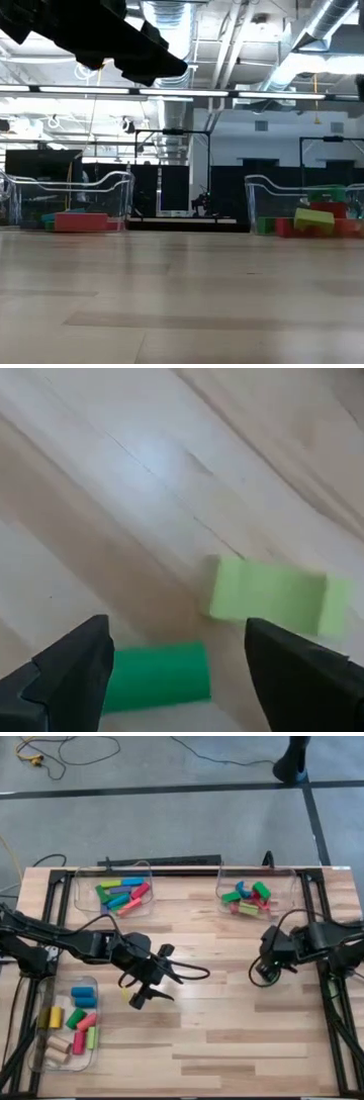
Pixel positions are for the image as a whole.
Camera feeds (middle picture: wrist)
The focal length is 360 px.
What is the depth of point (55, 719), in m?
0.065
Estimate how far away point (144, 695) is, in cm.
16.1
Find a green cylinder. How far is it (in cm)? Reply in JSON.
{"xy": [155, 676], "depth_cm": 16.1}
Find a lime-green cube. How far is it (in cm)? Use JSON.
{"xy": [278, 598], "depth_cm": 16.2}
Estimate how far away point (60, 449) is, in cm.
18.5
